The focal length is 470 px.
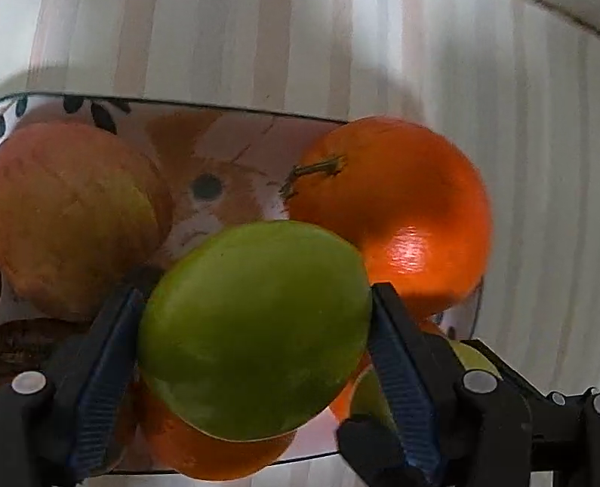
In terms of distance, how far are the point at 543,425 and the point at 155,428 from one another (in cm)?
12.8

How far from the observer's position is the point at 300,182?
164 mm

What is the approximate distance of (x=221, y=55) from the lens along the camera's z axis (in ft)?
0.628

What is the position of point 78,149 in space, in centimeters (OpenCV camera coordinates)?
(-6.5, -2.6, 12.4)

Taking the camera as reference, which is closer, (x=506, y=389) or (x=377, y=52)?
(x=506, y=389)

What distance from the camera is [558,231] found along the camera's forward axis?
30.0 cm

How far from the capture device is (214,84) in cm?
19.2

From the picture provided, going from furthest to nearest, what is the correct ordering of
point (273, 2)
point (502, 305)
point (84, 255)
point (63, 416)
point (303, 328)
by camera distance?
point (502, 305) → point (273, 2) → point (84, 255) → point (303, 328) → point (63, 416)

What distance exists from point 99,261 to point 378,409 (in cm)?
9.0

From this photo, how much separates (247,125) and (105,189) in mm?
72

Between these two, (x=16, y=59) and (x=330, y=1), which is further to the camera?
(x=330, y=1)

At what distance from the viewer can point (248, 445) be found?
0.159m

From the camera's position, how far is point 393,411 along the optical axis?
9.6 centimetres

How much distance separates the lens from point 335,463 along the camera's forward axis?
0.249 meters

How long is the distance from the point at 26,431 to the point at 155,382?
0.139 ft

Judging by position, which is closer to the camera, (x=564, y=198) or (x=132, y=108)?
(x=132, y=108)

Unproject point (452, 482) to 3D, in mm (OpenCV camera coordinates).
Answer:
(28, 44, 73)

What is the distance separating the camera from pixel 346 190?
0.496 feet

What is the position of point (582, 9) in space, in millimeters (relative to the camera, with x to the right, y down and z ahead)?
(222, -164, 273)

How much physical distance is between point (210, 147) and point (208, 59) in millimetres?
43

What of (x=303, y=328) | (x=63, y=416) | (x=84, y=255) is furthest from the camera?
(x=84, y=255)

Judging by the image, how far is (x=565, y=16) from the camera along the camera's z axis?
287mm

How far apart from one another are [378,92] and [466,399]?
0.591ft
